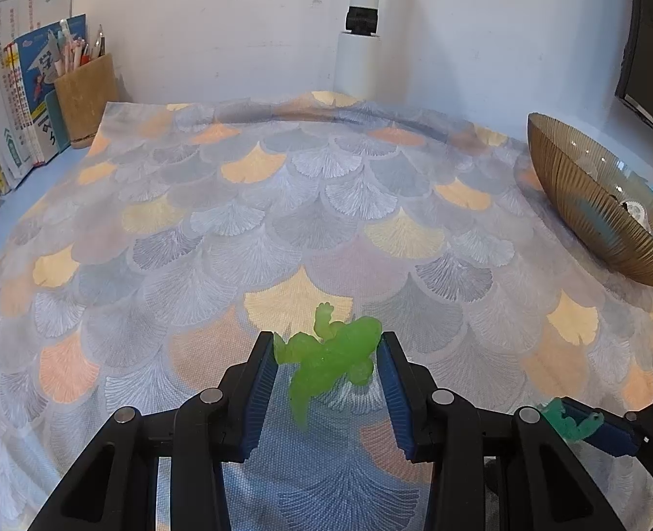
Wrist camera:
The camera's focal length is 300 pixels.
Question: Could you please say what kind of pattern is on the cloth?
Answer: Overlapping scallops, like fish scales

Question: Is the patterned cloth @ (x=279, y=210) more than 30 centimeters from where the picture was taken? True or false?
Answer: False

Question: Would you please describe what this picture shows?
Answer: Black gripper jaws are around a translucent green animal-shaped toy above a cloth-covered surface, with books, a pen holder and a ribbed bowl nearby.

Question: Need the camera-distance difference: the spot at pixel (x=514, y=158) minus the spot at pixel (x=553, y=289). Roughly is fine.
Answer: The spot at pixel (x=514, y=158) sits 12 centimeters further back.

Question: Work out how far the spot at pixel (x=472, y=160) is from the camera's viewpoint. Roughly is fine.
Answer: I'd say 28 centimeters.

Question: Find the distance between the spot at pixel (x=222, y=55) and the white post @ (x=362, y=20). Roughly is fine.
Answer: 20 centimeters

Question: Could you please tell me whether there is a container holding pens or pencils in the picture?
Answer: Yes, there is.

